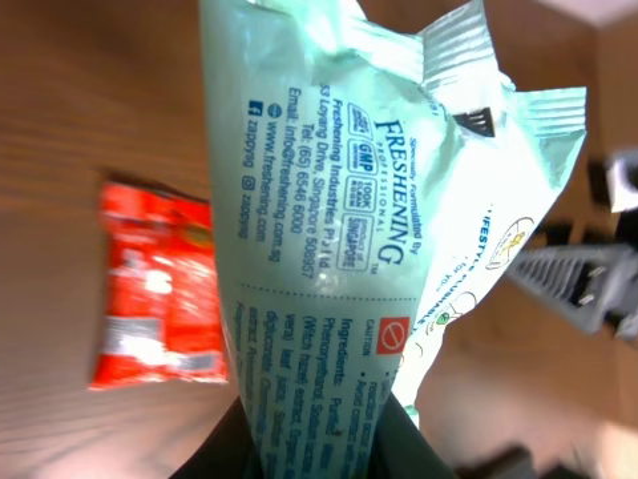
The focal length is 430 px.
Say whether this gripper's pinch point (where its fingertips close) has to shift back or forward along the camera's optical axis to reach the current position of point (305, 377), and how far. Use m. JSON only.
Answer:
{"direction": "back", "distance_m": 0.033}

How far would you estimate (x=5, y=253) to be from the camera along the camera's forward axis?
0.320 metres

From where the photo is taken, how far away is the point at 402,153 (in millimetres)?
71

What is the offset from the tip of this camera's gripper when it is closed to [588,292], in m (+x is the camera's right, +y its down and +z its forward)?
(0.194, 0.003, 0.214)

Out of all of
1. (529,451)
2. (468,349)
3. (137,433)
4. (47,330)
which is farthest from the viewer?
(529,451)

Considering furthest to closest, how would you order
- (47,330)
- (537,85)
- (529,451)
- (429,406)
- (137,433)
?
1. (537,85)
2. (529,451)
3. (429,406)
4. (137,433)
5. (47,330)

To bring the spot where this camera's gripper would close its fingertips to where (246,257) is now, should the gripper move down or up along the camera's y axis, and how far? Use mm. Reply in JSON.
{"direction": "up", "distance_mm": 31}

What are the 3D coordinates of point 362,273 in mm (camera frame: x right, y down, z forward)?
(6, 5, 64)

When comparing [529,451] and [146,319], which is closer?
[146,319]

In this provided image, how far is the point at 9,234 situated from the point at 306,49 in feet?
1.133

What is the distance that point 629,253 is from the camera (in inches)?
11.87

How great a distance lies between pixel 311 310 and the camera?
6.3 cm

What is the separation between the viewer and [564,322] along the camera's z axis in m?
0.780

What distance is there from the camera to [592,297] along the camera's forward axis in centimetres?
30.9

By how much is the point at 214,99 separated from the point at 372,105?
0.085 ft

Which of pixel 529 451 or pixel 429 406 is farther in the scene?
pixel 529 451

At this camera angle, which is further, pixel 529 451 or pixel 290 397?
pixel 529 451

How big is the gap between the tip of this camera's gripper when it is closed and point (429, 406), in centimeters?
54.0

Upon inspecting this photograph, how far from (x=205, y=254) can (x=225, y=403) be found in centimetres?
15.3

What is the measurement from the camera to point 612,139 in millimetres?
881

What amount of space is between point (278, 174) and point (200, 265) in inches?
12.75

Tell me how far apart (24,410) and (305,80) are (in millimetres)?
375

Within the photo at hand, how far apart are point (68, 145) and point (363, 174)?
35.7cm

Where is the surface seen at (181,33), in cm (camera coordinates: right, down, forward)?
(-13.0, -19.4, 40.2)

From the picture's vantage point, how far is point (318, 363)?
0.063m

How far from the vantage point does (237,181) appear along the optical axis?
2.53 inches

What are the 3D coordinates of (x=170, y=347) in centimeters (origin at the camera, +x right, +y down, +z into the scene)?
(-12.5, 9.1, 35.9)
